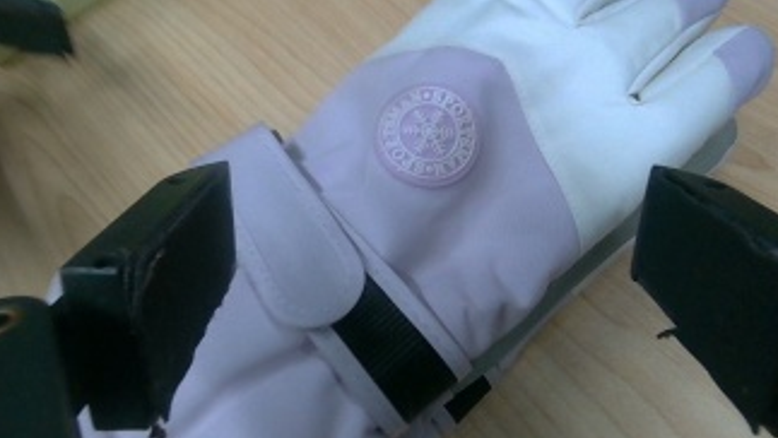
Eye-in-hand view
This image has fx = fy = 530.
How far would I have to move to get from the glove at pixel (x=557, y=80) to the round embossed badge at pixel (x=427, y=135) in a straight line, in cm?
4.5
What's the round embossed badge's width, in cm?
2.7
